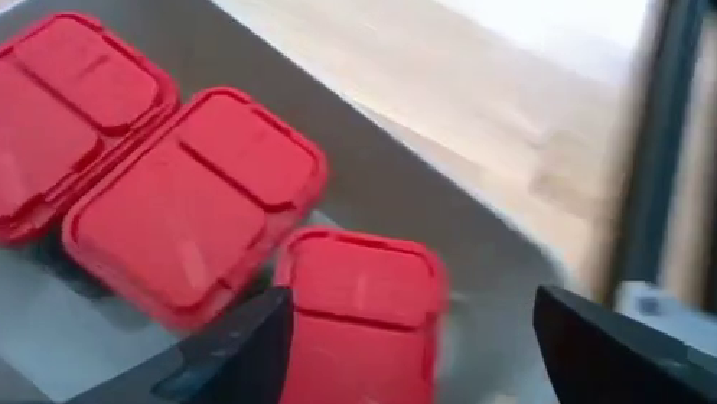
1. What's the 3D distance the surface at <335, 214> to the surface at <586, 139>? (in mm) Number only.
168
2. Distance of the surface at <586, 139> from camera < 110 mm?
No.
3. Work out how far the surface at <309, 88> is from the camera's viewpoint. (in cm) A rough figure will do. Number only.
16
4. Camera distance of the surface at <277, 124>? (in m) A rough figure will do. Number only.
0.15
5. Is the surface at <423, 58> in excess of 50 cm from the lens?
No.
